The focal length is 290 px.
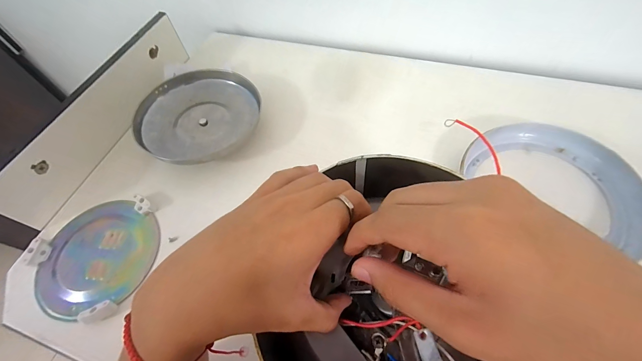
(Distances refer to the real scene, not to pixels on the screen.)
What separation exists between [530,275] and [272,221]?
13.3cm

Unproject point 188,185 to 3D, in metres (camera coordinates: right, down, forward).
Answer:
(-0.200, 0.008, 0.436)

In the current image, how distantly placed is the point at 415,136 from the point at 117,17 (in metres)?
1.380

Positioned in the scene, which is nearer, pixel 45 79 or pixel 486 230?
pixel 486 230

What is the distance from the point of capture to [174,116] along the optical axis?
1.562 feet

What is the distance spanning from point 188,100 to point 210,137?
9.8 cm

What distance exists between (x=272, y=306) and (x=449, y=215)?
0.384 ft

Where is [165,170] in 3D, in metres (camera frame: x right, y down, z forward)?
(-0.239, -0.015, 0.444)

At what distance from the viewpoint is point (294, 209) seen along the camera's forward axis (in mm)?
188

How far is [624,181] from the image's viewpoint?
357 mm

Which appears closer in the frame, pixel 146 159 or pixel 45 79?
pixel 146 159

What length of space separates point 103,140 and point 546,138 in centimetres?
66.4

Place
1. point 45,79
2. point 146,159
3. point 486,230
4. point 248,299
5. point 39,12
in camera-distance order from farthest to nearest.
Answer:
1. point 45,79
2. point 39,12
3. point 146,159
4. point 248,299
5. point 486,230

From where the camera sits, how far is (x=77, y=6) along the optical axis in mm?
1066

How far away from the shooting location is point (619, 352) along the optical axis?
10.4 centimetres

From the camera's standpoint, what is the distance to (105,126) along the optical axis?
1.505 feet

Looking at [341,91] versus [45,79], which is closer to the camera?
[341,91]

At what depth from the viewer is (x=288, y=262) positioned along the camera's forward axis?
17.5cm

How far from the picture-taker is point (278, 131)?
0.468 metres

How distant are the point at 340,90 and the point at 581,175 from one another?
0.379 metres

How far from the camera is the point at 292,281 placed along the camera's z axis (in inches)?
7.05

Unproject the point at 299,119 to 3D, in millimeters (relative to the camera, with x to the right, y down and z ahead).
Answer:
(-36, -103, 487)

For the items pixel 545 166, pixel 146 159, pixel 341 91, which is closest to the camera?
pixel 545 166
